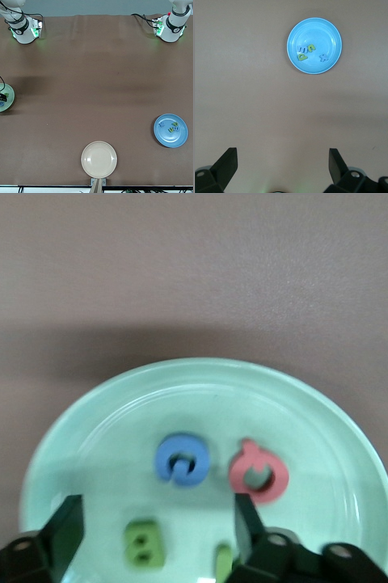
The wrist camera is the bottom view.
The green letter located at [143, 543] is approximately 1 inch in width.
